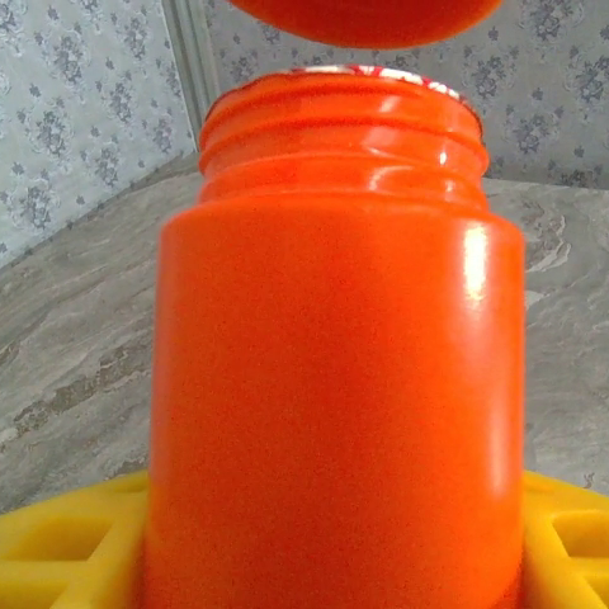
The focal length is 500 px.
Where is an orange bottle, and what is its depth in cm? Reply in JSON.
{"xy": [336, 449], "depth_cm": 5.0}
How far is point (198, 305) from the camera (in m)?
0.055
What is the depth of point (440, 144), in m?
0.061
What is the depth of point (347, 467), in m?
0.050
